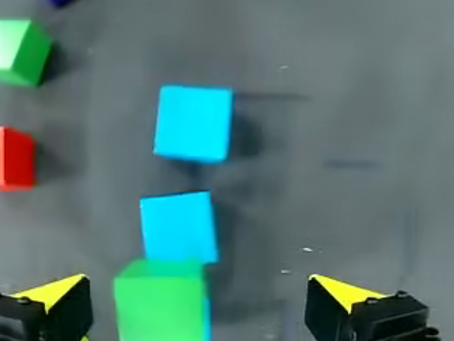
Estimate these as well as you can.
Input: If the image were flipped so that left becomes right, which side of the green cube at pixel column 160, row 295 would the red cube at pixel column 2, row 153 be on, right or left? Format: JSON
Output: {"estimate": "right"}
Input: Which would be the incorrect pick if the instruction was 'take the one on the right in this view', the green cube at pixel column 160, row 295 or the red cube at pixel column 2, row 153? Format: JSON
Output: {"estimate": "the red cube"}
Input: Measuring distance in pixels from the image's bottom edge, which of the blue cube at pixel column 195, row 113 or the green cube at pixel column 160, row 295 is closer? Format: JSON
Output: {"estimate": "the green cube"}
